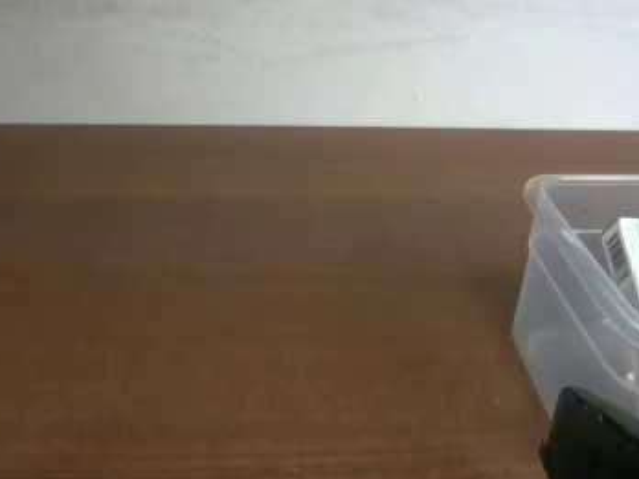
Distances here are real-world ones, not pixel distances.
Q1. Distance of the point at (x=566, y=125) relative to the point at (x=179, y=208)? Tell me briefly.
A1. Around 0.425 meters, point to point.

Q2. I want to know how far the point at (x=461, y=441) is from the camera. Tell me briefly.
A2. Around 0.306 meters.

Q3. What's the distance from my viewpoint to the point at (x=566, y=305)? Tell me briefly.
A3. The point at (x=566, y=305) sits about 0.283 meters away.

